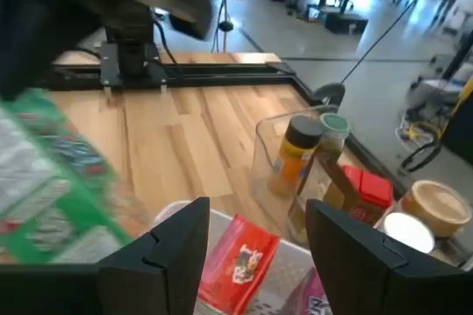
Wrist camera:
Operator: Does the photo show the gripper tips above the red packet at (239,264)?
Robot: yes
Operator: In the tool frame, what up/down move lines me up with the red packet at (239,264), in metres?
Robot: down by 0.082
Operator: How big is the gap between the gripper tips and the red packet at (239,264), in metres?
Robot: 0.103
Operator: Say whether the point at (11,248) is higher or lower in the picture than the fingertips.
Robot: lower
